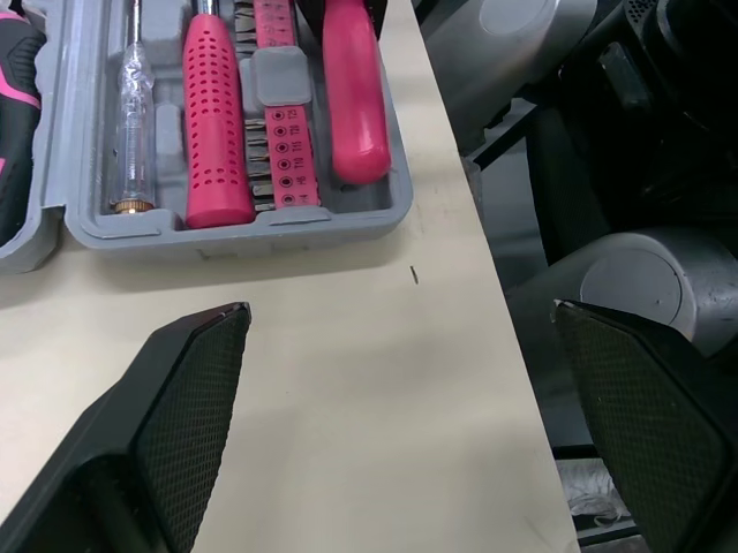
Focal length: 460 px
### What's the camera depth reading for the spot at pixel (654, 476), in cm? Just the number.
6.9

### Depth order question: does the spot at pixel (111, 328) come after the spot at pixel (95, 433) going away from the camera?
Yes.

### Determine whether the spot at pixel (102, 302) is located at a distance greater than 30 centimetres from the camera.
No.

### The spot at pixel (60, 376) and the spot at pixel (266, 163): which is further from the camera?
spot at pixel (266, 163)

